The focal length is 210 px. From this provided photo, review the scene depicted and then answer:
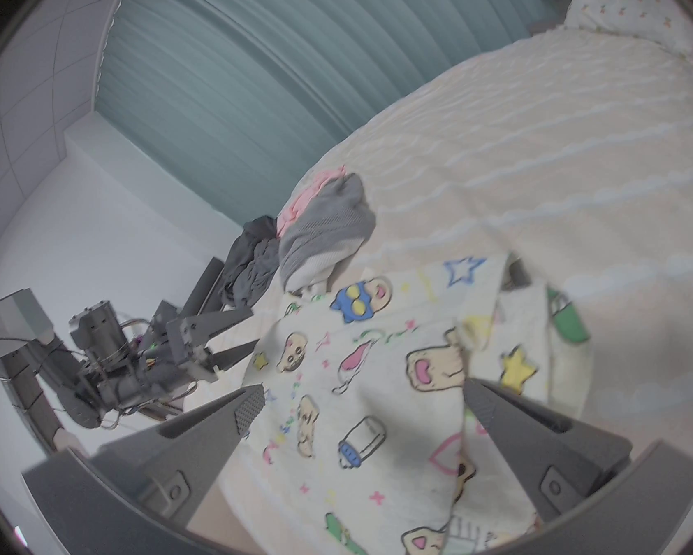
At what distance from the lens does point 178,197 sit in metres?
1.920

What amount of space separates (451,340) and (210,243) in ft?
8.453

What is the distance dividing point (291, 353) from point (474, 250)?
0.677 ft

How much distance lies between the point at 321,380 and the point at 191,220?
258.7cm

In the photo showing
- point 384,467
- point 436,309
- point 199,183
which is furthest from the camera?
point 199,183

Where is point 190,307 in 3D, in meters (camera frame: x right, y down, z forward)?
(-1.545, 0.291, 1.836)

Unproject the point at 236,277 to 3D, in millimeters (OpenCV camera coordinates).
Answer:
(-298, 0, 546)

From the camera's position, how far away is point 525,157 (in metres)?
0.171

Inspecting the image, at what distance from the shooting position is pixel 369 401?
113 millimetres

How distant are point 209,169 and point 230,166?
27.7 cm

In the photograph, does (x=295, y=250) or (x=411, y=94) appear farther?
(x=411, y=94)

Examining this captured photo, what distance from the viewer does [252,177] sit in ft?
5.789

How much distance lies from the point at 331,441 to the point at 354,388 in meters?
0.039

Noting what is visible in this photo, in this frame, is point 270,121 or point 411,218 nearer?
point 411,218

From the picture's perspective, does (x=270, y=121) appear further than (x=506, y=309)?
Yes

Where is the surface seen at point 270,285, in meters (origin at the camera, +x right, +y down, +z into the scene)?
(-0.190, 0.020, 0.516)

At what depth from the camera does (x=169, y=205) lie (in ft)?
6.056

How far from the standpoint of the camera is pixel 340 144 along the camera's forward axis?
1.083 meters

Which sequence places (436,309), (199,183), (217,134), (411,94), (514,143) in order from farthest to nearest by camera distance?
(199,183) → (217,134) → (411,94) → (514,143) → (436,309)

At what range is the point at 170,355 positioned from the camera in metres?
0.179

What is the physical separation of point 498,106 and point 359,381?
1.537 feet

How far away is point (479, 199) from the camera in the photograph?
19.0 cm

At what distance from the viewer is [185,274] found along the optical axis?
2.068 m
